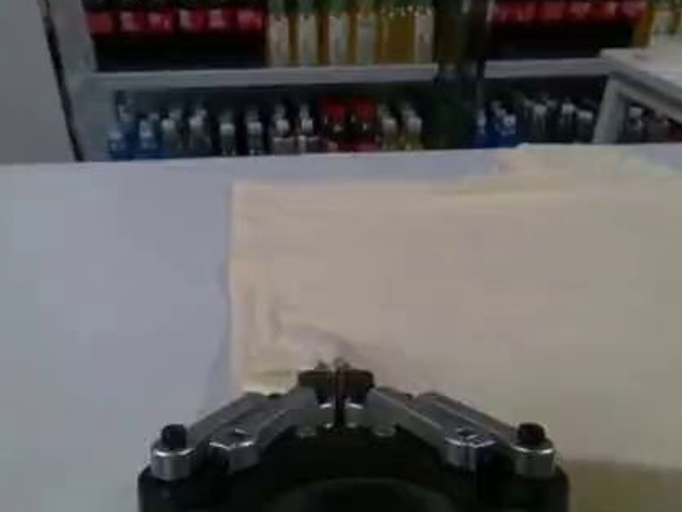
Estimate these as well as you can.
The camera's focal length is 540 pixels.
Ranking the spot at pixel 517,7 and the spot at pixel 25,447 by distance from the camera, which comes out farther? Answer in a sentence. The spot at pixel 517,7 is the more distant one.
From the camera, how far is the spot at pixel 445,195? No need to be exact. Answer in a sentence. The depth is 60 cm.
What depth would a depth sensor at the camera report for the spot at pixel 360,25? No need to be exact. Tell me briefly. Roughly 133 cm from the viewpoint.
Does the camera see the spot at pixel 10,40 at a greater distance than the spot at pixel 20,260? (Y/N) Y
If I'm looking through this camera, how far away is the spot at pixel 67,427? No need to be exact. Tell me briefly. Around 31 cm.
